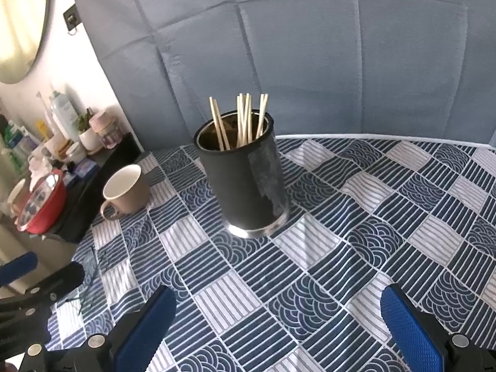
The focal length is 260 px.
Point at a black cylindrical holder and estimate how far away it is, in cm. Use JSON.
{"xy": [246, 180], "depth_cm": 32.0}
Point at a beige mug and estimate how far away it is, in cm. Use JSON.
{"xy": [127, 192], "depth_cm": 43.2}
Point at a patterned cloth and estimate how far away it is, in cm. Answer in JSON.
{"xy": [279, 354], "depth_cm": 28.0}
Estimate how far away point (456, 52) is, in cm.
31.0
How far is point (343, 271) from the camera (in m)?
0.338
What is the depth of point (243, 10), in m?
0.341
